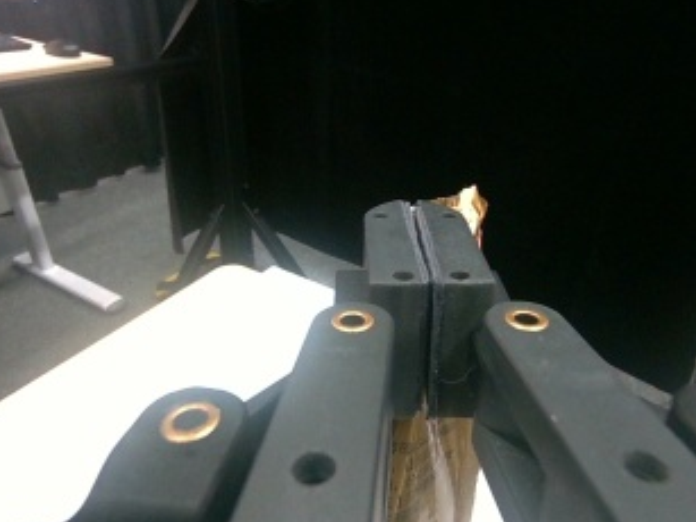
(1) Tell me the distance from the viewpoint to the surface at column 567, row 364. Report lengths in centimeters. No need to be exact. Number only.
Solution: 6
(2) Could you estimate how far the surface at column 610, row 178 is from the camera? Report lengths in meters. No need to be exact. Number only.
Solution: 1.01
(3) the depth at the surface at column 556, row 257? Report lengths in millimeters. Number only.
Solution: 1133
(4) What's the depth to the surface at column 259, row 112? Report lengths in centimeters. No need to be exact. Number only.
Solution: 145
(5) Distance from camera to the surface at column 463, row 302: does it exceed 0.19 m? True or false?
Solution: false
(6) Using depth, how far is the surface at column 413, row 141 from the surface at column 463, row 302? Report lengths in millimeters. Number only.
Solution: 1203
